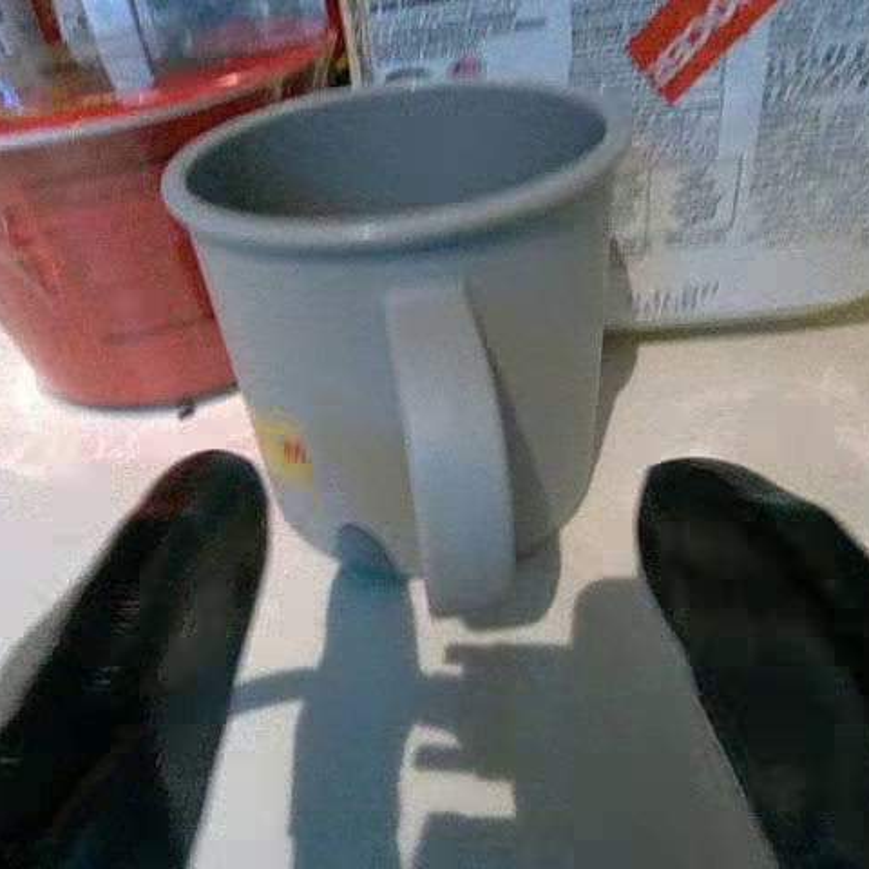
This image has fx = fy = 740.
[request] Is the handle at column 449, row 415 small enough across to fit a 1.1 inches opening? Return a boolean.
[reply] True
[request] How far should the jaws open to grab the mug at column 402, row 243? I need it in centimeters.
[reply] Best guess: 7.0 centimeters.
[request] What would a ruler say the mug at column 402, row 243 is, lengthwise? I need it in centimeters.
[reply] 9.9 centimeters, roughly.
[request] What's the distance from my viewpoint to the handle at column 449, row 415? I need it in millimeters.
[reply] 95 millimeters from the camera.
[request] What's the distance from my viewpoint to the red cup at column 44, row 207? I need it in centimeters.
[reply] Roughly 16.7 centimeters from the viewpoint.
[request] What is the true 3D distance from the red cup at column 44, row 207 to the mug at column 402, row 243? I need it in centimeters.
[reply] It comes to 10.8 centimeters.
